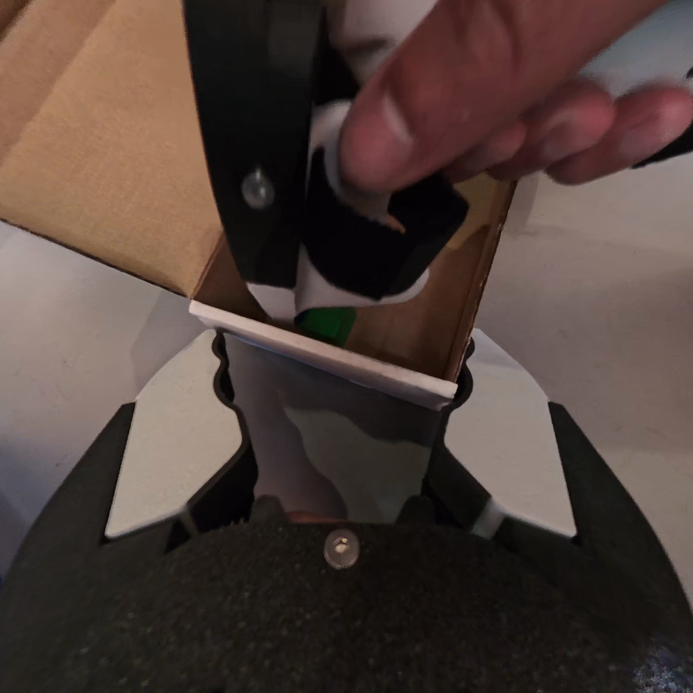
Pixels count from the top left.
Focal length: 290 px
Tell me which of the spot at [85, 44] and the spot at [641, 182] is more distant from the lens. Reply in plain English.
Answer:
I think the spot at [641, 182].
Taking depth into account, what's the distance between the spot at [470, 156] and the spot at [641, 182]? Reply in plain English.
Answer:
Estimated: 152 millimeters.
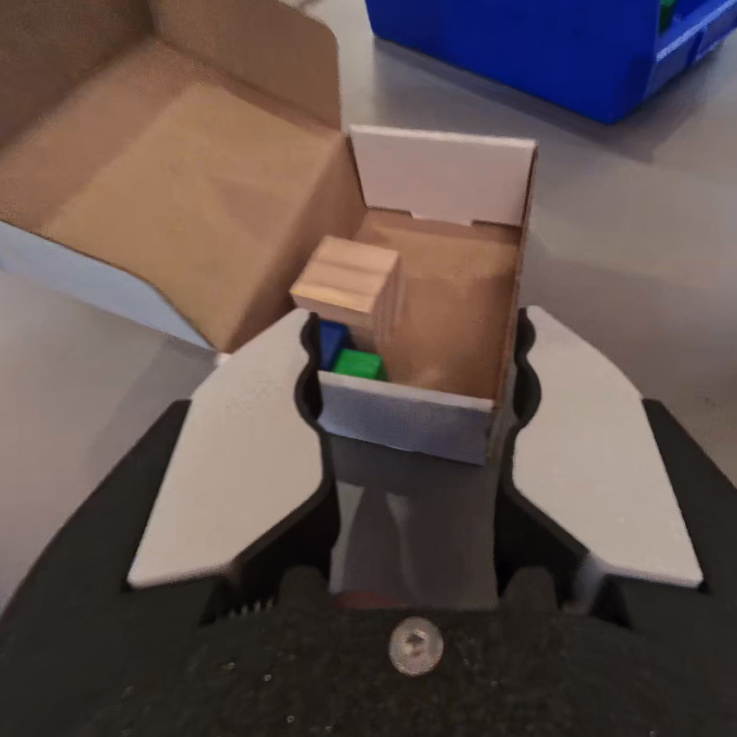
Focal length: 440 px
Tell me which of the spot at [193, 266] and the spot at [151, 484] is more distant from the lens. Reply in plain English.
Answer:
I think the spot at [193, 266].
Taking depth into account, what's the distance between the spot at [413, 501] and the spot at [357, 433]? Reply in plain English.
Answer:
Estimated: 37 millimeters.
